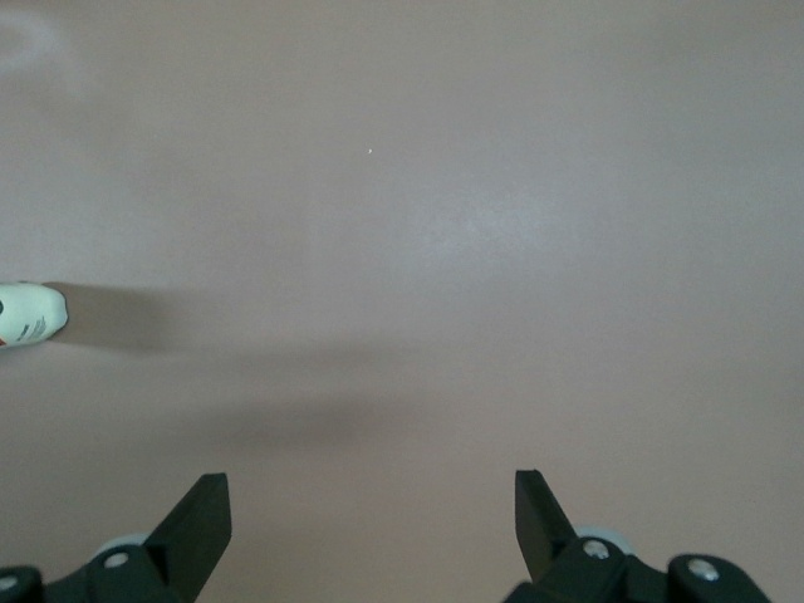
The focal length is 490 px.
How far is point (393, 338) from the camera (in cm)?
60.5
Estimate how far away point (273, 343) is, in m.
0.605
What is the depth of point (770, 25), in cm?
58.5
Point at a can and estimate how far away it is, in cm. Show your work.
Location: (25, 314)
Edges: (34, 284), (34, 343)
Size in the image = 343 - 284 = 59 px
Physical size ~ 6.9 cm
Depth = focal length * physical size / size in the image = 490 * 6.9 / 59 = 57.3 cm
